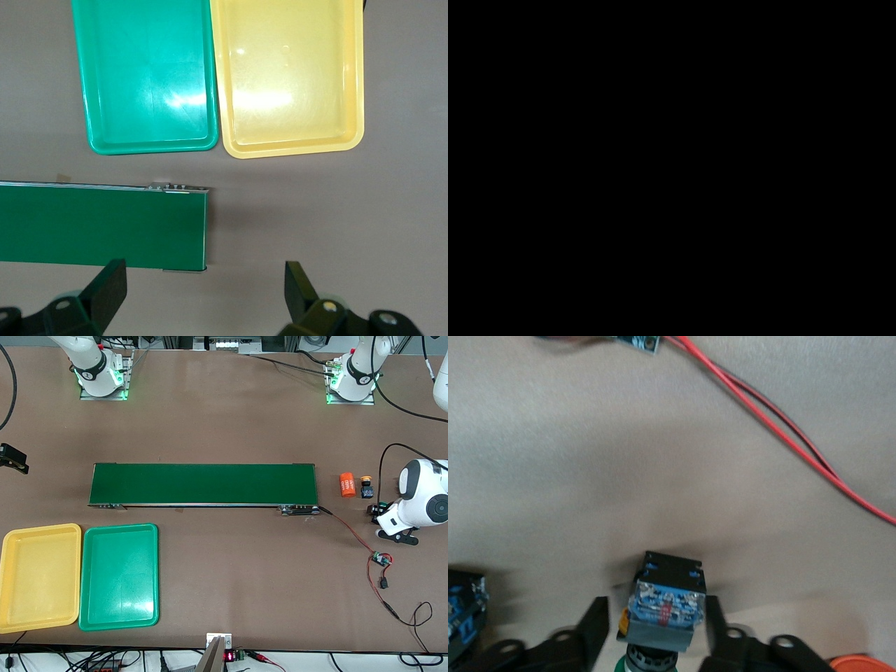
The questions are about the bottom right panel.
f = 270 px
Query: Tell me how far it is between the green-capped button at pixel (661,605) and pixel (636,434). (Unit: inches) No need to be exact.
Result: 3 in
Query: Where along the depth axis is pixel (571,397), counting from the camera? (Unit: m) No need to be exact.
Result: 0.12 m
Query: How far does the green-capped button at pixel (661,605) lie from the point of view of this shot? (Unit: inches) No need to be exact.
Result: 5 in
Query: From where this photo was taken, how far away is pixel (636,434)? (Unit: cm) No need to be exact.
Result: 13 cm
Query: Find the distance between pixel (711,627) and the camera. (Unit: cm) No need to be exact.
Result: 13 cm
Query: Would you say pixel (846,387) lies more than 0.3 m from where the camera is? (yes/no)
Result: no
